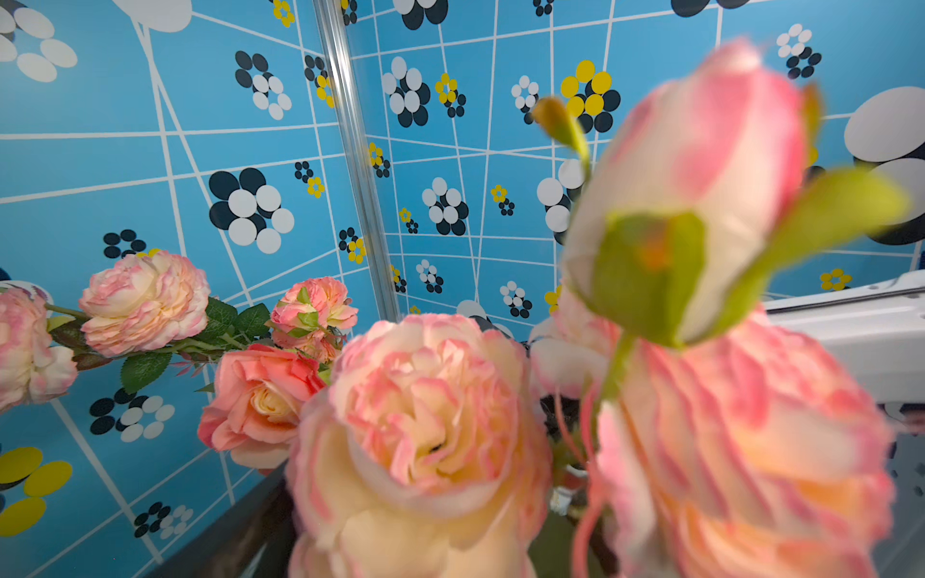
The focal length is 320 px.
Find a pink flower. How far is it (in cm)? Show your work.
Pixel: (146, 299)
Edge pixels: (136, 256), (152, 349)
Span in pixels = sqrt((152 - 136)^2 + (349 - 256)^2) = 94 px
Physical span ≈ 6.9 cm
Depth = focal length * physical span / span in pixels = 320 * 6.9 / 94 = 23.5 cm
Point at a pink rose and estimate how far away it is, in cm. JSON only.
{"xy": [268, 380], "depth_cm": 19.1}
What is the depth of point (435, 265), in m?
0.736
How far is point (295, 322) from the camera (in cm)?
25.5
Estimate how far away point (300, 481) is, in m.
0.070
